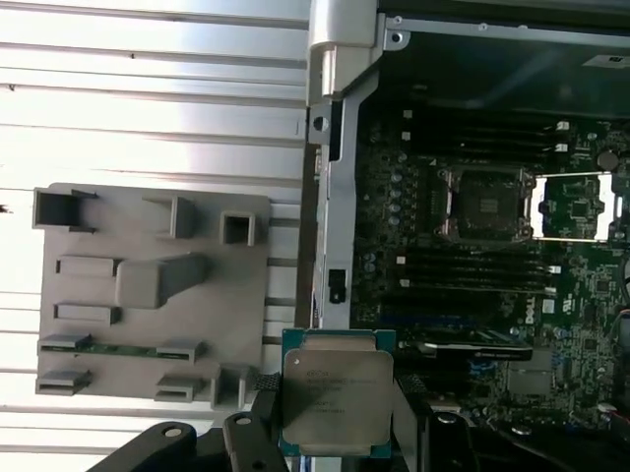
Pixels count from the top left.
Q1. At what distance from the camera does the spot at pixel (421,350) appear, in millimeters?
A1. 316 millimeters

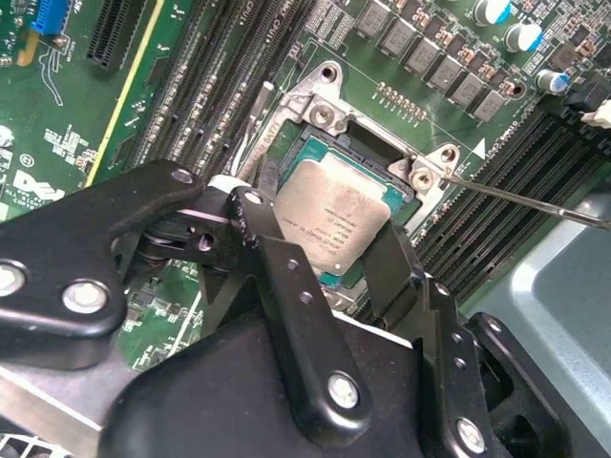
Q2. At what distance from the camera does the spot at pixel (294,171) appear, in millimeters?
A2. 144 millimeters

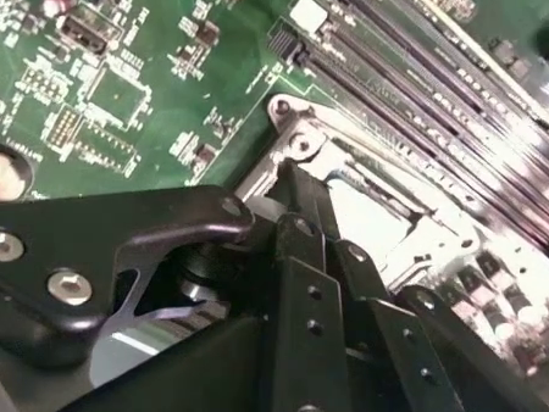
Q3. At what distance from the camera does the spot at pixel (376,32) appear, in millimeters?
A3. 150 millimeters

